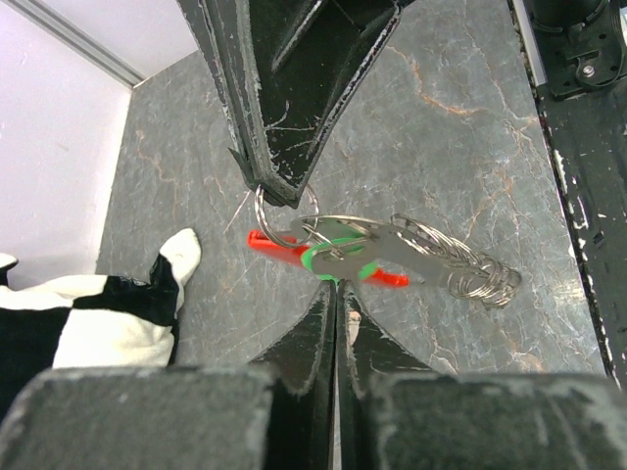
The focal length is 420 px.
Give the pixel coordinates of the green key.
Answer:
(315,261)

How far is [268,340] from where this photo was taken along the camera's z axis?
494 millimetres

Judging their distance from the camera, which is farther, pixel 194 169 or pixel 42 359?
pixel 194 169

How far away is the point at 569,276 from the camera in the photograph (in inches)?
13.55

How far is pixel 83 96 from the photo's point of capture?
0.827m

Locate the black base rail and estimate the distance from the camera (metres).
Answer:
(598, 196), 0.351 metres

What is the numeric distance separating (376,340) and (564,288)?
1.057 ft

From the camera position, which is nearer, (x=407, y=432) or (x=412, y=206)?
(x=407, y=432)

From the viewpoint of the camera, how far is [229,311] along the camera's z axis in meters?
0.542

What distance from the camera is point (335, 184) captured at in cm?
51.6

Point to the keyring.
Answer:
(465, 277)

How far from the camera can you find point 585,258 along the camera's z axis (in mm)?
342

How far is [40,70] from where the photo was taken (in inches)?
30.20

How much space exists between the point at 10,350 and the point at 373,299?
38.1 centimetres

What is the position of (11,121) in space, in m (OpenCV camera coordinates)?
(-0.484, -0.182, 0.710)

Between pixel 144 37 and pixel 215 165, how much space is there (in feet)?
1.198

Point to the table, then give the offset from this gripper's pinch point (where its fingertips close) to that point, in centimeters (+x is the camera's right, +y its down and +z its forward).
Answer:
(469, 117), offset (16.1, -14.6, 29.8)

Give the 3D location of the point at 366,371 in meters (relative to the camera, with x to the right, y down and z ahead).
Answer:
(0.009, 0.024, 0.073)

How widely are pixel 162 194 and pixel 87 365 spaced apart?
0.315 meters

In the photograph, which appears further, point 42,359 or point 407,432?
point 42,359

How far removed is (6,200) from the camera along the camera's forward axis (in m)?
0.681

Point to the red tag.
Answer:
[266, 242]
